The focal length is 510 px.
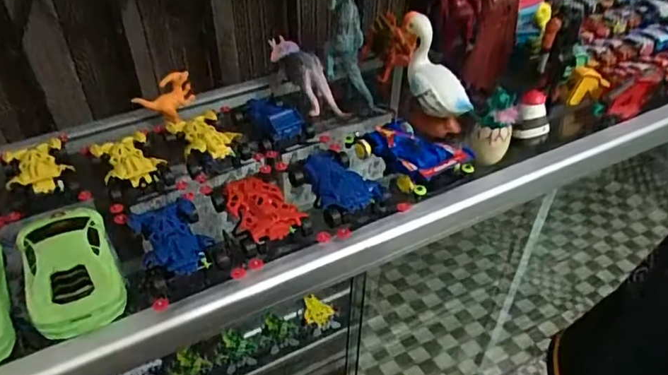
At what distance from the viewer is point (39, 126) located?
0.891 metres

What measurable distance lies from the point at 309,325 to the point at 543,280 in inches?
57.00

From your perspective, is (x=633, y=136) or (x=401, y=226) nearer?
(x=401, y=226)

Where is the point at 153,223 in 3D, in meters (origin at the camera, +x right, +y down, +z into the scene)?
(-0.187, 0.038, 0.515)

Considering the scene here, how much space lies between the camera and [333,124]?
90.0 cm

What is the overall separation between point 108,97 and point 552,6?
0.796m

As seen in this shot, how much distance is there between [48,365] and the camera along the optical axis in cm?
40.4

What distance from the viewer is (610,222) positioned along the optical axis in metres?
2.141

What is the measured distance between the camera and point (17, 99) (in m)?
0.850

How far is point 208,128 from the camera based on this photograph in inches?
25.19

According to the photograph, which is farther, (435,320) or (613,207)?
(613,207)

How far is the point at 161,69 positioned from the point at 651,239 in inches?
80.44

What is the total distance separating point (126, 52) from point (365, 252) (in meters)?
0.593

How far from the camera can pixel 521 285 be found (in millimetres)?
1898

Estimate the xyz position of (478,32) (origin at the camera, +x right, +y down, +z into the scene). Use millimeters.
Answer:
(185, -197, 699)

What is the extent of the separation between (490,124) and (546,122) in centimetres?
9.2

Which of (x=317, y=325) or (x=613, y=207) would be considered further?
(x=613, y=207)

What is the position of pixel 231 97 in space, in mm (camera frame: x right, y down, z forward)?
(-156, -134, 777)

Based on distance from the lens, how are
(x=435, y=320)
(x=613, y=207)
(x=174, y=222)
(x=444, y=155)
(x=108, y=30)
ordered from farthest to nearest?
1. (x=613, y=207)
2. (x=435, y=320)
3. (x=108, y=30)
4. (x=444, y=155)
5. (x=174, y=222)

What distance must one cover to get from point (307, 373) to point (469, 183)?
0.340 metres

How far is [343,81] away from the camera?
0.835 meters

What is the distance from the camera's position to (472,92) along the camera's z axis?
741 millimetres

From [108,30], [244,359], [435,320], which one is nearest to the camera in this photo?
[244,359]
